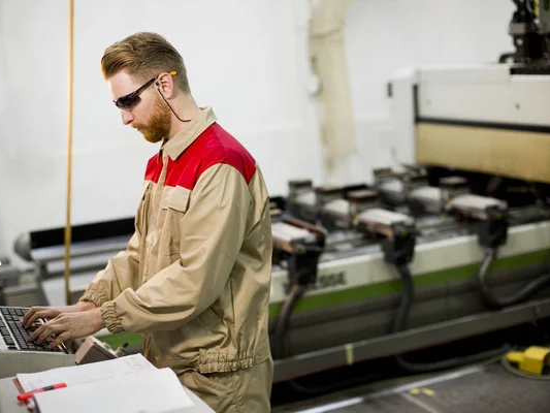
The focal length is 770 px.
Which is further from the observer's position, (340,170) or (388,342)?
(340,170)

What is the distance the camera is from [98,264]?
3.95m

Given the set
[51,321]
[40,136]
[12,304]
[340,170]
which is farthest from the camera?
[340,170]

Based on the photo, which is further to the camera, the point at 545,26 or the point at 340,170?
the point at 340,170

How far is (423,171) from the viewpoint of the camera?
4924 mm

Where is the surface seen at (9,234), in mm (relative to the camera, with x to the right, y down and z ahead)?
(-1570, 168, 4535)

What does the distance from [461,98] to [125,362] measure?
10.9 ft

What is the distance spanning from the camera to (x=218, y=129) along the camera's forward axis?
6.96 ft

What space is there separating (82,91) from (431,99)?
2.16m

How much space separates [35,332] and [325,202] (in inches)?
110

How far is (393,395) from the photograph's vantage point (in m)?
3.96

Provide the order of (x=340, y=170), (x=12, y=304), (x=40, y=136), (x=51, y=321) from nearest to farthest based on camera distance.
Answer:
(x=51, y=321), (x=12, y=304), (x=40, y=136), (x=340, y=170)

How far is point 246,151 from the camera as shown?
6.83 ft

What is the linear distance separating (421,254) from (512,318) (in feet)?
2.17

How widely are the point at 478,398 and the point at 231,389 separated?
214 centimetres

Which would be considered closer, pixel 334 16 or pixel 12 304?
pixel 12 304

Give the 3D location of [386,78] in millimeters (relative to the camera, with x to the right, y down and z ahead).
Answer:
(826, -945, 5731)

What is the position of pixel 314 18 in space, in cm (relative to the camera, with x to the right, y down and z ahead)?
(27, -127, 522)

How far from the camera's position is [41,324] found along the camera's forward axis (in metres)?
2.05

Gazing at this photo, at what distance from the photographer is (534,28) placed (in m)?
3.94

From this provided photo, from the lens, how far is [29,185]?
4.53 meters

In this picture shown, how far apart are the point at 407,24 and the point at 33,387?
15.3ft

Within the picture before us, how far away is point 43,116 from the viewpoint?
4.50 m
